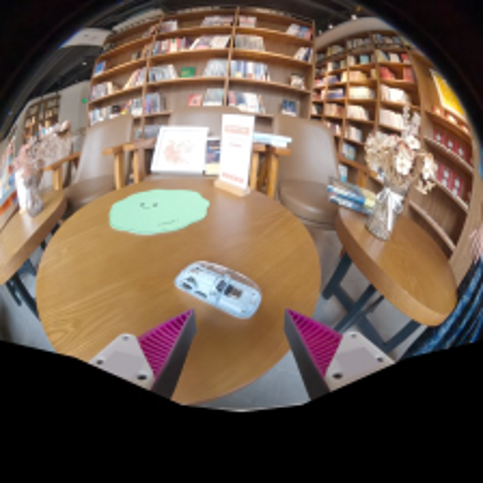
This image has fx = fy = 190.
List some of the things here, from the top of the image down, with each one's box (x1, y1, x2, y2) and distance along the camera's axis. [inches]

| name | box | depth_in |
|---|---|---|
| book | [203, 88, 224, 106] | 57.1 |
| book | [188, 93, 203, 106] | 64.2 |
| book | [280, 99, 298, 116] | 64.4 |
| brown leather chair | [274, 114, 339, 231] | 42.3 |
| brown leather chair | [45, 114, 134, 213] | 35.9 |
| white sign stand | [216, 114, 254, 196] | 18.1 |
| white framed picture | [151, 125, 209, 175] | 36.7 |
| book | [205, 138, 220, 175] | 37.3 |
| book | [328, 177, 377, 209] | 21.7 |
| glass vase | [367, 179, 410, 239] | 14.2 |
| green placemat | [110, 190, 209, 235] | 15.9 |
| book | [328, 194, 373, 216] | 21.4 |

